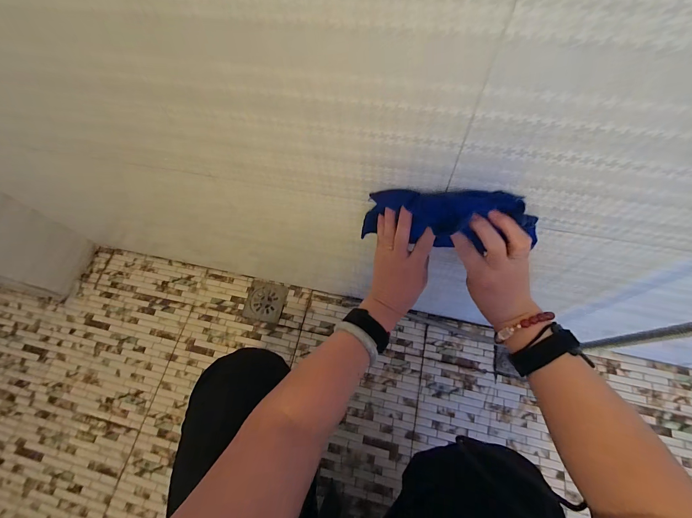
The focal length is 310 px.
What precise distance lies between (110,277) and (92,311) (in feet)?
0.336

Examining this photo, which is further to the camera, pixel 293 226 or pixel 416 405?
pixel 293 226

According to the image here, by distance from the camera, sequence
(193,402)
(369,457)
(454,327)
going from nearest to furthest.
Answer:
(193,402)
(369,457)
(454,327)

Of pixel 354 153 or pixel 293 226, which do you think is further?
pixel 293 226

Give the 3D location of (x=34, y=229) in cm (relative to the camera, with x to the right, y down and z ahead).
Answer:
(-81.0, -7.7, 81.5)

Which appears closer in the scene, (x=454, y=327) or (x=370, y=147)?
(x=370, y=147)

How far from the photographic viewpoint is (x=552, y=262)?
15.81 inches

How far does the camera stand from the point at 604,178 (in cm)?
26.7

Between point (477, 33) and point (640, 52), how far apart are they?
0.093m

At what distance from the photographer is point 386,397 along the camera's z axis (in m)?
0.688

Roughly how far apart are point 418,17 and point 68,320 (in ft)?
3.406

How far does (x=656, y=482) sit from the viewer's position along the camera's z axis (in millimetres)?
245

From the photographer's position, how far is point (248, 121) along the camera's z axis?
31.3 cm

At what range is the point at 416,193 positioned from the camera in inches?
13.55

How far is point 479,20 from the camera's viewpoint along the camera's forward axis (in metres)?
0.187

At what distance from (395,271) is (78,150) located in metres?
1.042

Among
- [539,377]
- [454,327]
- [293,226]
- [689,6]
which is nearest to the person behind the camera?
[689,6]

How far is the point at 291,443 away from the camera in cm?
27.1

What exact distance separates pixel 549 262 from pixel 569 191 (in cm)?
14.0

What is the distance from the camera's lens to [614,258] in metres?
0.366

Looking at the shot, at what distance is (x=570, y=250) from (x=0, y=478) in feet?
3.634

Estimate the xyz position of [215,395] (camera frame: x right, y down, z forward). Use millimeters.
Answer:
(-176, 185, 423)

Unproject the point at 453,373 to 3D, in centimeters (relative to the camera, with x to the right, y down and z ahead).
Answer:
(23.9, 25.6, 69.7)
